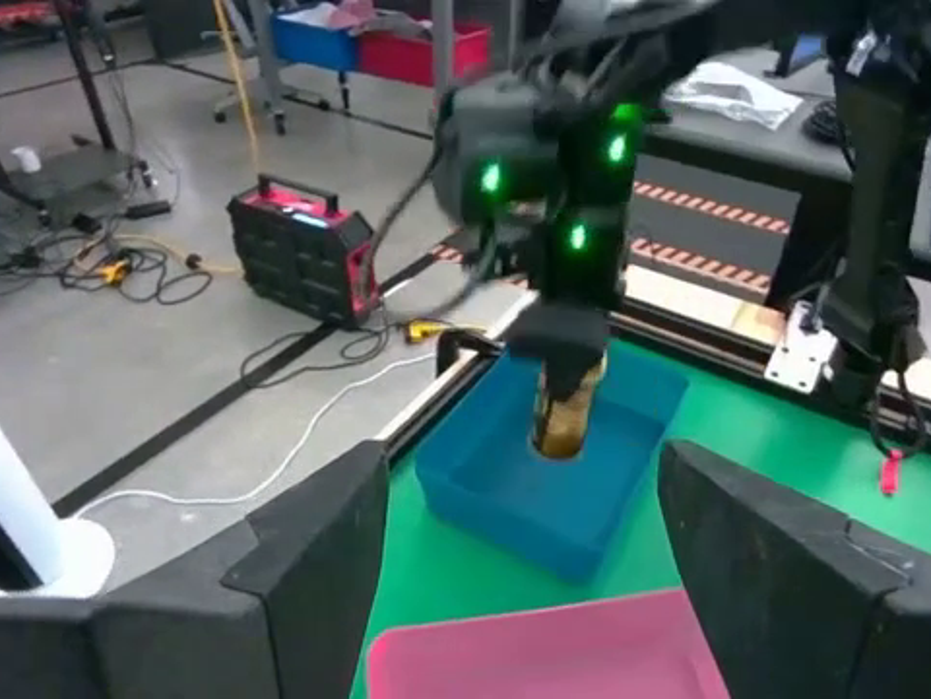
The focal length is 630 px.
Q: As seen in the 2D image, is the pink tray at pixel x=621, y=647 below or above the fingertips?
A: In the 2D image, the pink tray at pixel x=621, y=647 is below the fingertips.
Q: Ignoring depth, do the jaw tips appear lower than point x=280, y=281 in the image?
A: Yes.
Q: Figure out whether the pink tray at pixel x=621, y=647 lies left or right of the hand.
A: The side of the gripper that the pink tray at pixel x=621, y=647 is on is the right.
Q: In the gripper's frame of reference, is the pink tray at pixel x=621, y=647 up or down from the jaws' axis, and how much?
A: For the arm to point straight at the pink tray at pixel x=621, y=647, its up/down shift in the gripper's frame is 12.8 in down.
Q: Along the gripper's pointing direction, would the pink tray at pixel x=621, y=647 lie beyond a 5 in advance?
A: Yes.
